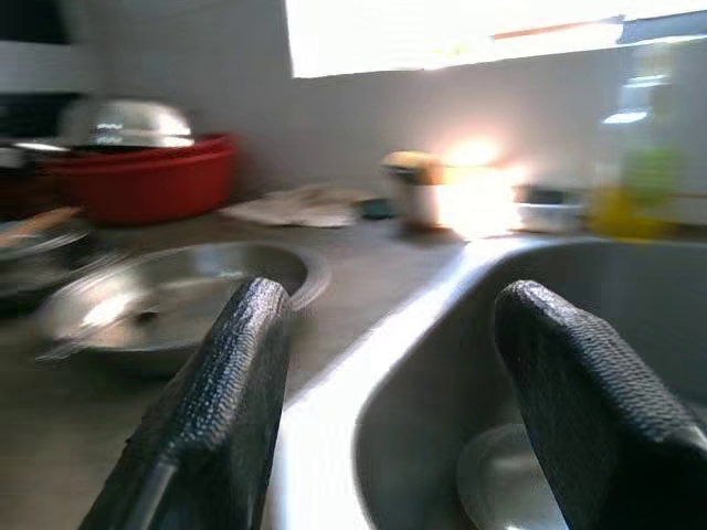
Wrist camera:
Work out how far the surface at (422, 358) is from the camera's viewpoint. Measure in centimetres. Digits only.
30.6
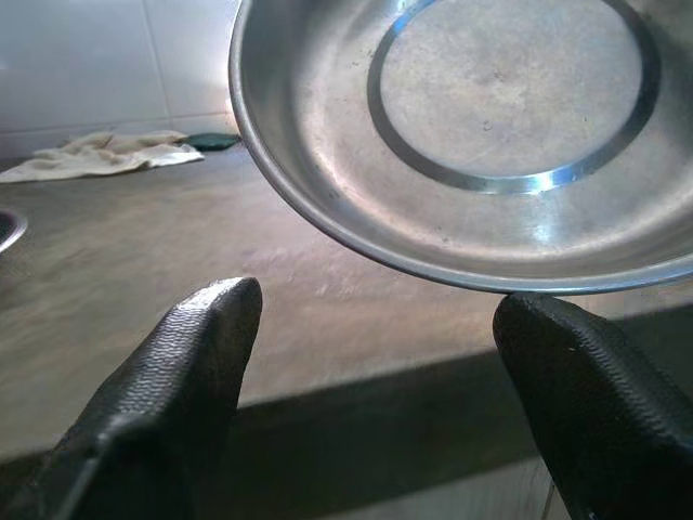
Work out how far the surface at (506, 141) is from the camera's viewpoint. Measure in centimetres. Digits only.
14.2
